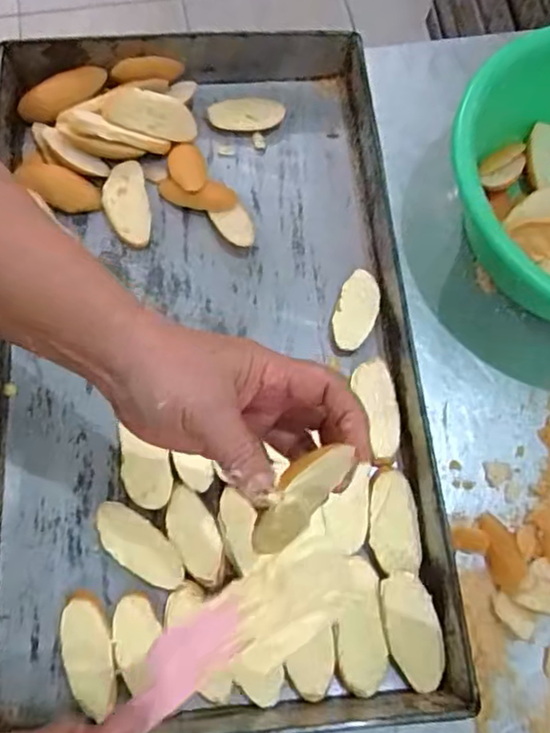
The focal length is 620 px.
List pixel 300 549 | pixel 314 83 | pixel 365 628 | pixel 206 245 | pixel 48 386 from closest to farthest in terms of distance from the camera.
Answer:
1. pixel 300 549
2. pixel 365 628
3. pixel 48 386
4. pixel 206 245
5. pixel 314 83

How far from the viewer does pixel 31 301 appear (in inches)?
11.78

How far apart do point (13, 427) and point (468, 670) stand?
41.1 centimetres

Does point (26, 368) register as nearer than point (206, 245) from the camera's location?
Yes

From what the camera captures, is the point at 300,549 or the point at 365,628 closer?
the point at 300,549

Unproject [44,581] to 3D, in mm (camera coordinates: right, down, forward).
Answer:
(-187, 174, 507)

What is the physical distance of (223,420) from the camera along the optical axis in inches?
11.50

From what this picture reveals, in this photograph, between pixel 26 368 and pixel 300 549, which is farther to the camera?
pixel 26 368

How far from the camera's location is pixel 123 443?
52.9cm

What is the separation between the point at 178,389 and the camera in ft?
0.952

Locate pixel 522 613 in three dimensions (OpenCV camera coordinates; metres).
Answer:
(0.199, 0.198, 0.519)

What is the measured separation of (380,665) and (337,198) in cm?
43.1

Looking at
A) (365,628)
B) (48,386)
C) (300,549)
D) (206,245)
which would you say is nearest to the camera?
(300,549)

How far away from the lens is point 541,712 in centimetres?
51.1

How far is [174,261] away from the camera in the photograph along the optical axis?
1.990 feet

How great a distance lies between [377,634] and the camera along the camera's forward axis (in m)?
0.508

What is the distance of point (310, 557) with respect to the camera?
0.907 ft

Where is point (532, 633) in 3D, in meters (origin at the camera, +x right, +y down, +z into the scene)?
(0.207, 0.214, 0.520)

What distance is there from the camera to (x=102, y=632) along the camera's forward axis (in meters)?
0.489

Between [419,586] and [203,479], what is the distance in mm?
192

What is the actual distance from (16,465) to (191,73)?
0.442m

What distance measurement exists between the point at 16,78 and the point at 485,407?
0.572 metres

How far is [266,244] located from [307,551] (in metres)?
0.402
